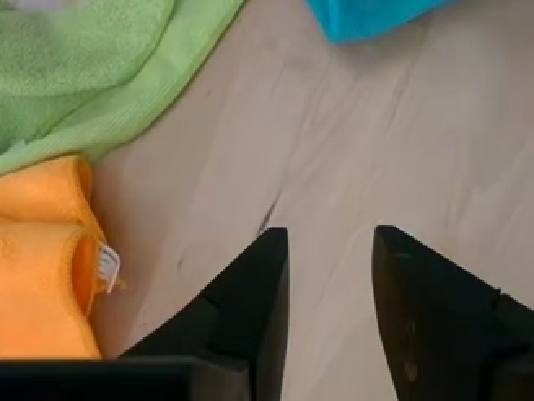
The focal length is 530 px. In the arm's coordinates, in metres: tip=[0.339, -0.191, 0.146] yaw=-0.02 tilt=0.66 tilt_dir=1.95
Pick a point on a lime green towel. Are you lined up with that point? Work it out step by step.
Lime green towel: pixel (43, 85)
Going straight down, the gripper lands at: (394, 281)
Gap right in the image ≈ -0.196 m
Gap up in the image ≈ 0.115 m
Image right, in the arm's axes = (cos(yaw), sin(yaw)) = (cos(-0.02), sin(-0.02)) = (1.000, -0.020)
Image up, in the arm's axes = (-sin(yaw), cos(yaw)) = (0.020, 1.000)
Move = gap right × image right + gap up × image up = -0.196 × (1.000, -0.020) + 0.115 × (0.020, 1.000) = (-0.194, 0.119) m
New position = tip + move = (0.339, -0.191) + (-0.194, 0.119) = (0.145, -0.072) m
Length of the move = √((-0.194)² + 0.119²) = 0.228 m
Lined up (within 0.02 m)? 0.228 ≥ 0.02, so no
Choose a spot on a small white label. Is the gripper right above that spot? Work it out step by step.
Small white label: pixel (108, 264)
Going straight down, the gripper lands at: (394, 281)
Gap right in the image ≈ -0.150 m
Gap up in the image ≈ 0.010 m
Image right, in the arm's axes = (cos(yaw), sin(yaw)) = (cos(-0.02), sin(-0.02)) = (1.000, -0.020)
Image up, in the arm's axes = (-sin(yaw), cos(yaw)) = (0.020, 1.000)
Move = gap right × image right + gap up × image up = -0.150 × (1.000, -0.020) + 0.010 × (0.020, 1.000) = (-0.150, 0.013) m
New position = tip + move = (0.339, -0.191) + (-0.150, 0.013) = (0.189, -0.178) m
Length of the move = √((-0.150)² + 0.013²) = 0.151 m
Lined up (within 0.02 m)? 0.151 ≥ 0.02, so no
